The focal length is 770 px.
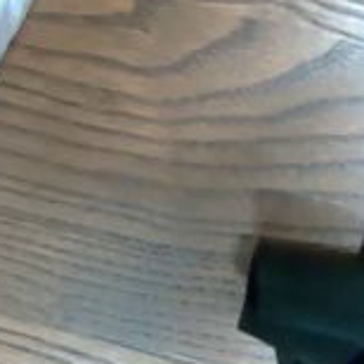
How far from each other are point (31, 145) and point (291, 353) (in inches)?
4.48

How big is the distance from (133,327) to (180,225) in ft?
0.14

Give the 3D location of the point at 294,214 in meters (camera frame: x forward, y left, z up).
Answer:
(0.256, -0.038, -0.011)

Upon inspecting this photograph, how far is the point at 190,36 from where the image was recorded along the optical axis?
0.812ft

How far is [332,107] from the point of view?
0.25m

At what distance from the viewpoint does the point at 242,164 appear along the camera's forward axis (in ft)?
0.83

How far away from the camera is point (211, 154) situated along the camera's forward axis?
0.26 metres

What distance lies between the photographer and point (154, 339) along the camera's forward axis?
272 millimetres

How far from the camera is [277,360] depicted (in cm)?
26.6

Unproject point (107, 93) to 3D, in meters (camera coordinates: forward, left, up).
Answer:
(0.255, 0.025, 0.029)

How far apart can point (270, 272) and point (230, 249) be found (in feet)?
0.05

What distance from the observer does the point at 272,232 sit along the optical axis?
258mm

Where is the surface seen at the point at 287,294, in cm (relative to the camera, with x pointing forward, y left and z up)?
(25.6, -3.5, -3.7)

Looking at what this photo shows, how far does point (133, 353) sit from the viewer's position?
10.81 inches

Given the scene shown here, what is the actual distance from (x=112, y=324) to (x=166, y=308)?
2.1 cm

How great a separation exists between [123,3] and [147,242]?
0.08 m

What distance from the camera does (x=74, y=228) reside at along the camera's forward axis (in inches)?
10.51

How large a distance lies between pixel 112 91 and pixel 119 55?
1.2 centimetres
